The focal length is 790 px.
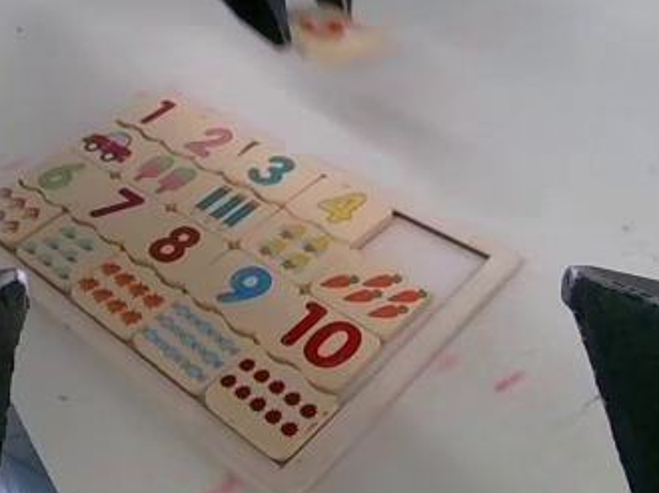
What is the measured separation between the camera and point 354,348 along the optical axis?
25.9cm

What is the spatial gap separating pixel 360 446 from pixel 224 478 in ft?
0.14

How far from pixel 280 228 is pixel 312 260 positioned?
0.02 m

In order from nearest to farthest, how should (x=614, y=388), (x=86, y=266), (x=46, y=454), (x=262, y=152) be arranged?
(x=614, y=388) < (x=46, y=454) < (x=86, y=266) < (x=262, y=152)

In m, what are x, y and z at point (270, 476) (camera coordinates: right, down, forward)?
(-0.018, 0.067, 0.228)

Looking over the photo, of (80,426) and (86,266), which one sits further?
(86,266)

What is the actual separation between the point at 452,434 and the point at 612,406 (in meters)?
0.14

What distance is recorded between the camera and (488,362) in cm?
25.8

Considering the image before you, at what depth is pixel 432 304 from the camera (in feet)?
0.90

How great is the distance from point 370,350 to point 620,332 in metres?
0.17

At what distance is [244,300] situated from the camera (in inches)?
10.83

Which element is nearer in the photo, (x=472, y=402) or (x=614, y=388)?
(x=614, y=388)

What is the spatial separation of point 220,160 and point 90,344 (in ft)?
0.35

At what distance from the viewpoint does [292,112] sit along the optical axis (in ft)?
1.20

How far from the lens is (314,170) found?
328 millimetres

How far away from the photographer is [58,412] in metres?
0.24

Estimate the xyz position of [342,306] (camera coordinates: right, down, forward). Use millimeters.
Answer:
(4, 21, 273)

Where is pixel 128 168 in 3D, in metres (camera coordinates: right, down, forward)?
(-0.088, -0.034, 0.333)

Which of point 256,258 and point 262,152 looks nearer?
point 256,258

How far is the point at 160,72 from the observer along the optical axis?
1.300 ft

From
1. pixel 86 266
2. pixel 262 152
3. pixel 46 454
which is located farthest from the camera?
pixel 262 152

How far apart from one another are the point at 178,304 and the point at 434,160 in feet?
0.42

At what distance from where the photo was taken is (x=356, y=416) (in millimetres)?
242
